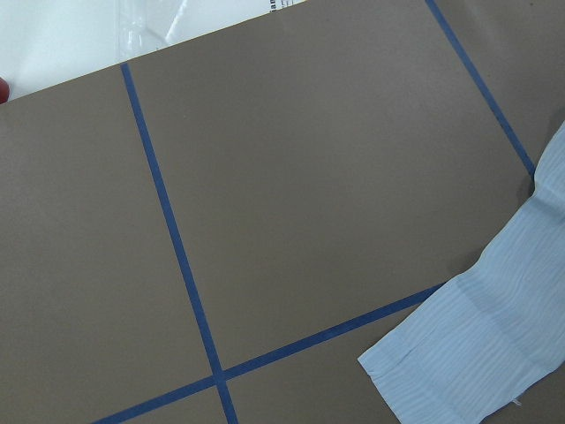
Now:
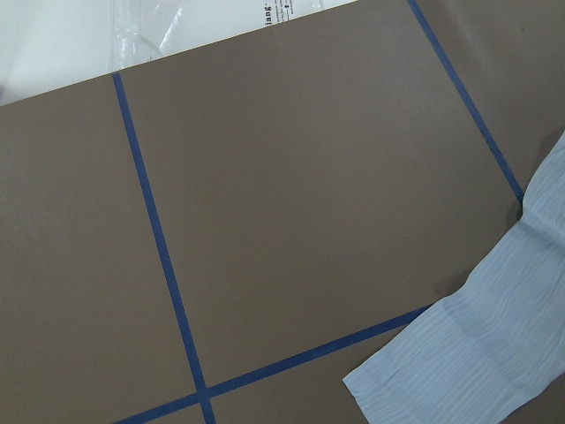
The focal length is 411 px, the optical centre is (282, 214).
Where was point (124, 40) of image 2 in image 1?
[131, 33]
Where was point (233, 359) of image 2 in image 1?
[248, 340]
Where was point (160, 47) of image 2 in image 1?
[166, 38]
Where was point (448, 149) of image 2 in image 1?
[458, 127]
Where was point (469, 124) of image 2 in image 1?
[478, 101]
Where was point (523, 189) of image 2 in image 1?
[534, 164]
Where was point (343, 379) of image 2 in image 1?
[358, 358]
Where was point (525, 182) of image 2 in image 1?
[537, 157]
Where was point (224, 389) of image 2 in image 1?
[240, 371]
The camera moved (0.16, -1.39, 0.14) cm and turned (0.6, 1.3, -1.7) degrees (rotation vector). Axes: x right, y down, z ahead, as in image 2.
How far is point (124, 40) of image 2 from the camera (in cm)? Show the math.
Match in image 1: (131, 33)
Lens distortion: small
Corrected for the turn = (131, 33) rotated by (-0.6, -1.3, 1.7) degrees = (126, 32)
Shift in y = 32 - 40 = -8 px, too small to triangulate
Depth by eye: about 65.4 cm
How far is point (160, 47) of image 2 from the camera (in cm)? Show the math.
Match in image 1: (166, 38)
Lens distortion: small
Corrected for the turn = (166, 38) rotated by (-0.6, -1.3, 1.7) degrees = (162, 38)
Shift in y = 38 - 47 = -9 px, too small to triangulate
Depth by eye: about 64.8 cm
